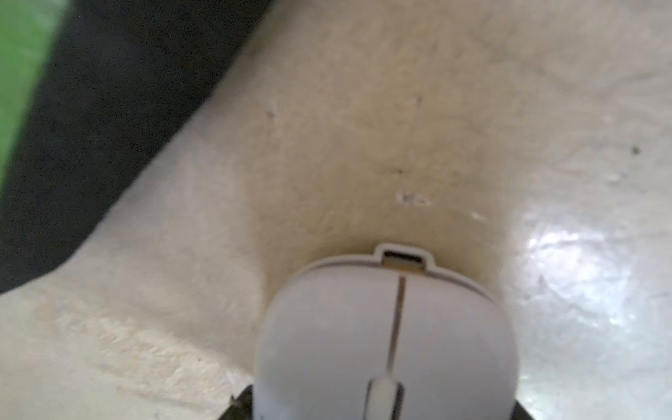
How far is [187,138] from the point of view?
0.232 feet

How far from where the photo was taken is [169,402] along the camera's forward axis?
121 mm

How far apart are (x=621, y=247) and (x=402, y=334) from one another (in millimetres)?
49

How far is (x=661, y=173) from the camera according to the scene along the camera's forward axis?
0.053 meters

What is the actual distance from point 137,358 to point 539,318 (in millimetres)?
118

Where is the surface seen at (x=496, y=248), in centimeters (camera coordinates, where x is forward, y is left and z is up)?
(6.8, -3.5, -0.8)

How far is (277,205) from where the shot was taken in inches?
2.90

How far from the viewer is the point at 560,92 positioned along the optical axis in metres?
0.052

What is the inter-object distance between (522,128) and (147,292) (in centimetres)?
9.8

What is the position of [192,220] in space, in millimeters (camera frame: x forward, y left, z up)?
(80, 32, -2)

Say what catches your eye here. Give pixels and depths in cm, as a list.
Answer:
- white mouse (387,335): 6.4 cm

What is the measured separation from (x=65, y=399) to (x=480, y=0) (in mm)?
173

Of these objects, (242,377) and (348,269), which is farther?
(242,377)

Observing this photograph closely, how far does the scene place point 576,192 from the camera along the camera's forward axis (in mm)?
59

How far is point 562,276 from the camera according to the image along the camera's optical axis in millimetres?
67

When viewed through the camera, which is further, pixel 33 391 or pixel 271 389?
pixel 33 391

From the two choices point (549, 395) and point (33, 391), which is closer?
point (549, 395)

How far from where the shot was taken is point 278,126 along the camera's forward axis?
0.214 feet
